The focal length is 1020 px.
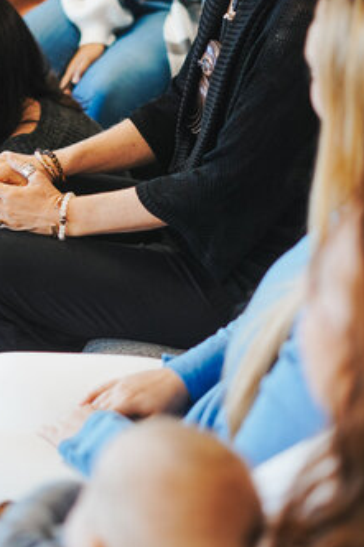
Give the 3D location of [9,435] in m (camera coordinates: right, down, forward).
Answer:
(-0.22, 0.20, 1.28)

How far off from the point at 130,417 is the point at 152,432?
543 mm

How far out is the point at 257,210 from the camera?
5.38ft

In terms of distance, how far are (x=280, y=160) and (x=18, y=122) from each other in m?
0.63

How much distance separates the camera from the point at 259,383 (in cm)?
108

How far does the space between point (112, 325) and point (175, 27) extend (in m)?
1.11

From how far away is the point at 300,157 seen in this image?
1617mm

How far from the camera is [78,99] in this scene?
2.55 meters

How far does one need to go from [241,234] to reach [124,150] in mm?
368

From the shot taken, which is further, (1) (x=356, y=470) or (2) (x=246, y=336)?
(2) (x=246, y=336)

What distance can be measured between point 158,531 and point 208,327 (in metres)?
0.95

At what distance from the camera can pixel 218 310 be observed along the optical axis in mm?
1684

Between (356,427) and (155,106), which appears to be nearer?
(356,427)

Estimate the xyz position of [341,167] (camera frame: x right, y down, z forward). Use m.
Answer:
(0.16, -0.10, 0.99)

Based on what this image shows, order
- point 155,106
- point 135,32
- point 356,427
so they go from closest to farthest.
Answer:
point 356,427, point 155,106, point 135,32

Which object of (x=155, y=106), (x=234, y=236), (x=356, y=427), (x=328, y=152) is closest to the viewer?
(x=356, y=427)

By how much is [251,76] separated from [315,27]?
0.61 m

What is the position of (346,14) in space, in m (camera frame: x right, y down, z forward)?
(0.16, -0.25, 0.97)

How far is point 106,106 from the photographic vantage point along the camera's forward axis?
248cm

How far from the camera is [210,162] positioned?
5.34 ft

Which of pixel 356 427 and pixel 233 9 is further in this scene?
pixel 233 9

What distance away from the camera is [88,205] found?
1699mm

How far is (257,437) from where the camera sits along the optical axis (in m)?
1.01
